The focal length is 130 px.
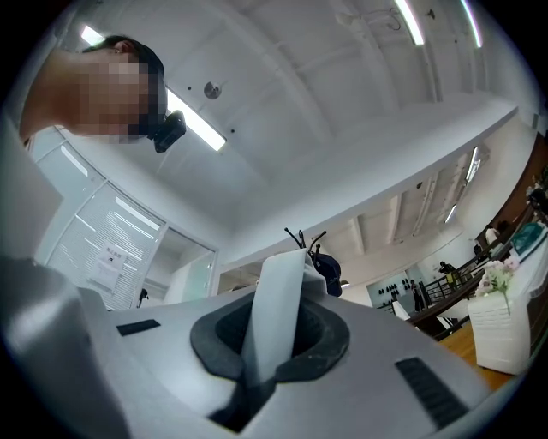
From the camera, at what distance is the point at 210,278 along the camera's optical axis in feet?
5.894

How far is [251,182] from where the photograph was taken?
263.9cm

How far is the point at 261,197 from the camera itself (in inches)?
101.01

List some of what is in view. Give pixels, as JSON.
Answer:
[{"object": "cloth", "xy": [274, 316]}, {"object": "rack", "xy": [299, 239]}]

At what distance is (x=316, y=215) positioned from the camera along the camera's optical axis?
5.037 feet

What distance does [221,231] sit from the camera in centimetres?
246.6

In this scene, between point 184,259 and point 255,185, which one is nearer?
point 184,259

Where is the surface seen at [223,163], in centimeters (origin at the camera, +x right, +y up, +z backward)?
(-99.6, 112.4, -230.6)

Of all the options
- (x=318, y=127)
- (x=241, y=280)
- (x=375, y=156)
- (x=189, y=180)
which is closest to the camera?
(x=375, y=156)

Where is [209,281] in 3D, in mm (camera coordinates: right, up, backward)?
(-1006, -924, -1759)

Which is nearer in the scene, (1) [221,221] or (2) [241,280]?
(1) [221,221]

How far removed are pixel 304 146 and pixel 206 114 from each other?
1854mm

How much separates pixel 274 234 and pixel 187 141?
222.2 centimetres

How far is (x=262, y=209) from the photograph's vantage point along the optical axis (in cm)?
235.0

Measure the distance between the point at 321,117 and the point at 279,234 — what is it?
6.877 feet

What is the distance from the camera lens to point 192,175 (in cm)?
234.6

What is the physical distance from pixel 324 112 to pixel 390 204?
3.445 m

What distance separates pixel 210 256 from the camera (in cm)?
207.3
